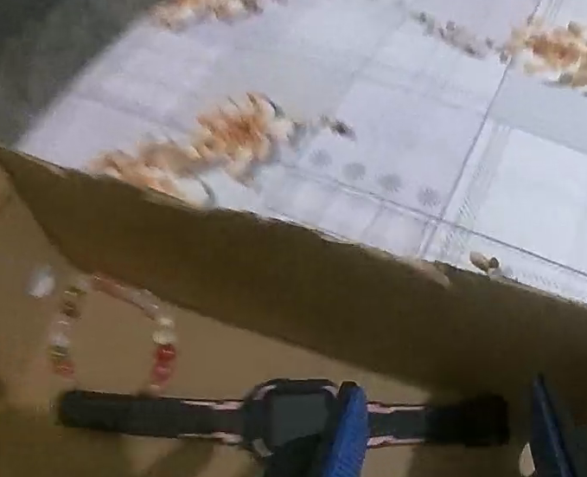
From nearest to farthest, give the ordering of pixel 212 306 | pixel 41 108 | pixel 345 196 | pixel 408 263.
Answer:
pixel 408 263
pixel 212 306
pixel 345 196
pixel 41 108

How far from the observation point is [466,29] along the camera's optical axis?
0.403 m

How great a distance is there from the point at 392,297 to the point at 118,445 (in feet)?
0.561

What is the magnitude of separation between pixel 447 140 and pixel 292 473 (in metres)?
0.287

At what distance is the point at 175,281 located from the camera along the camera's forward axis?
0.263 metres

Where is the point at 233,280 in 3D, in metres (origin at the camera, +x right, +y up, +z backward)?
(-0.027, -0.018, -0.234)

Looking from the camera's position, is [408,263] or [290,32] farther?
[290,32]

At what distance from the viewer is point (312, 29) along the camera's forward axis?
0.418 metres

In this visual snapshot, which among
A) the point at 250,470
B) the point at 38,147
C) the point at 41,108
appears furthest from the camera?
the point at 41,108

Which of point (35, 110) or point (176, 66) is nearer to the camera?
point (176, 66)

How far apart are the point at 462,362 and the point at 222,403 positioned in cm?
12.0

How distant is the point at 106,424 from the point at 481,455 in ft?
0.633

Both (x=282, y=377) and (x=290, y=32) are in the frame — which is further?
(x=290, y=32)

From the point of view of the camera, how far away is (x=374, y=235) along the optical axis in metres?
0.303

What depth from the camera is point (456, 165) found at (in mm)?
323

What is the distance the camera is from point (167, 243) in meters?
0.229

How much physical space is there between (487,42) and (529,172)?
0.142m

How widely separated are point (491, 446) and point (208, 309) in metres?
0.159

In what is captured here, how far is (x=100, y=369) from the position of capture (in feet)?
0.921

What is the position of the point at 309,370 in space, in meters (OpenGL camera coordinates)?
(0.007, -0.066, -0.264)

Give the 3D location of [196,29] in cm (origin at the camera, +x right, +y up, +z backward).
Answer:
(-9.2, 17.7, -43.3)

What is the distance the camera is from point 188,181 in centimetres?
34.3

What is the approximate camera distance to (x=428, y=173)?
322 millimetres
